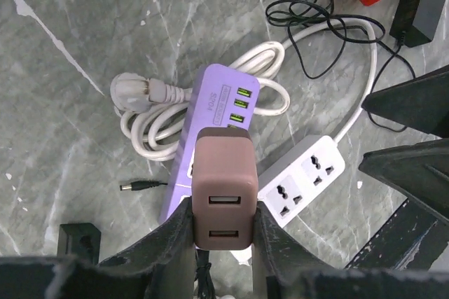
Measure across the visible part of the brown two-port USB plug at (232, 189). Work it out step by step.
Physical span ≈ 2.5 cm
Opposite edges: (192, 189), (258, 189)
Apparent span = 258 − 192 = 66 px
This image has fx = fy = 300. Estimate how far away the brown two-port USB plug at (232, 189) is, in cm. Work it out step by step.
Depth = focal length × physical span ÷ apparent span = 300 × 2.5 ÷ 66 = 11.4 cm
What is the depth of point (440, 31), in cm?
41.5
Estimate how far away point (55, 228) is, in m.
0.261
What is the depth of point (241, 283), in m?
0.033
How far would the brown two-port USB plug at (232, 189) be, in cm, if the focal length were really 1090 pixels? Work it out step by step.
Depth = focal length × physical span ÷ apparent span = 1090 × 2.5 ÷ 66 = 41.3 cm
